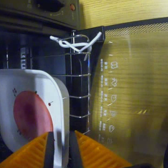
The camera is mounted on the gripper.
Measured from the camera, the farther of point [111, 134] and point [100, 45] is point [111, 134].
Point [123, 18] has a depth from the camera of 189 mm.
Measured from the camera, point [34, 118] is 177 mm away.
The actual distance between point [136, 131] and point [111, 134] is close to 40 mm.
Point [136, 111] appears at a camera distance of 196 mm.
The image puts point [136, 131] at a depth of 199 mm.
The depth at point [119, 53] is 197 mm.
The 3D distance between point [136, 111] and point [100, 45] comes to 109 mm.
